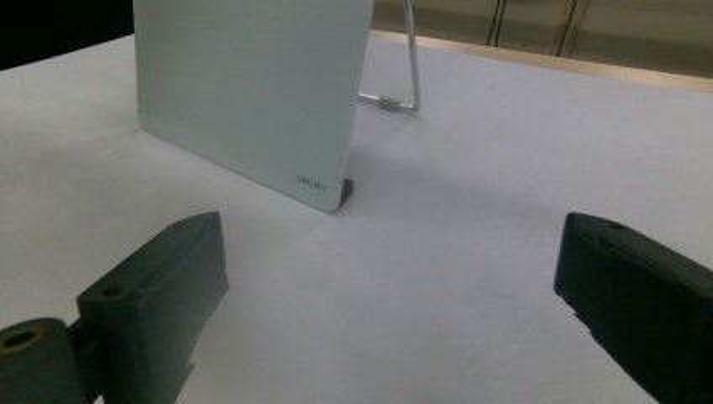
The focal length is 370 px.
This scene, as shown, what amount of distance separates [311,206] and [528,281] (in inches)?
5.05

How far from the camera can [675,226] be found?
0.687ft

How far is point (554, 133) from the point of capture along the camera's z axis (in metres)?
0.291

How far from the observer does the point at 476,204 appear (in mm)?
228

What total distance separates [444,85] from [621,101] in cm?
15.8

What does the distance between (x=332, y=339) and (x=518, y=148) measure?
203 mm

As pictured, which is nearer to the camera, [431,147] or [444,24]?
[431,147]

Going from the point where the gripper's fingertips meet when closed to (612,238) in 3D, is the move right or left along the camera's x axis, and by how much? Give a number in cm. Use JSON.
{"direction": "right", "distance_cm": 4.7}

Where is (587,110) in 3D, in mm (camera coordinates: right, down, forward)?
(203, -80, 318)

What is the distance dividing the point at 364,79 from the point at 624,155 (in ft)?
0.799

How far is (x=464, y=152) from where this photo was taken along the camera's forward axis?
0.898ft

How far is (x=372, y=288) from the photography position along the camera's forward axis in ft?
0.590

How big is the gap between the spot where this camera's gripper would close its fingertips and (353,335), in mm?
72

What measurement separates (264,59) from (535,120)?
0.225 m

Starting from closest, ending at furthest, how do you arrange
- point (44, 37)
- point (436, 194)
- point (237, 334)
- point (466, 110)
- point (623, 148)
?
point (237, 334) < point (436, 194) < point (623, 148) < point (466, 110) < point (44, 37)

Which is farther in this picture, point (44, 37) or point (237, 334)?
point (44, 37)

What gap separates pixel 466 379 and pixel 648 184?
0.639 ft

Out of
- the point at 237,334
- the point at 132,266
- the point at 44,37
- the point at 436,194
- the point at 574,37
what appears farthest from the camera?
the point at 574,37

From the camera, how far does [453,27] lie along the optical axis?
4.658 feet

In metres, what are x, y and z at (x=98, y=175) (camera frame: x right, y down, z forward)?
(-0.185, -0.018, 0.261)

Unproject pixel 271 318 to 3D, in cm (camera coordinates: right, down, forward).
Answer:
(-3.9, 5.4, 16.8)

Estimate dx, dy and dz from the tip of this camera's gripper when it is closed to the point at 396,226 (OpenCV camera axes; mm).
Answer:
(15, 8, 102)

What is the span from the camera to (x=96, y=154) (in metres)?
0.284

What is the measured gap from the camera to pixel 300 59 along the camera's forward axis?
208 millimetres

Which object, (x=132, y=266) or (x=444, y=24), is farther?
(x=444, y=24)

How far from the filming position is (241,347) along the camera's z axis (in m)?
0.158

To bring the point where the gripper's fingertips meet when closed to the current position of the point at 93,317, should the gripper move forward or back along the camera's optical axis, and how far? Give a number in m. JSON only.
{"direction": "back", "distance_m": 0.057}
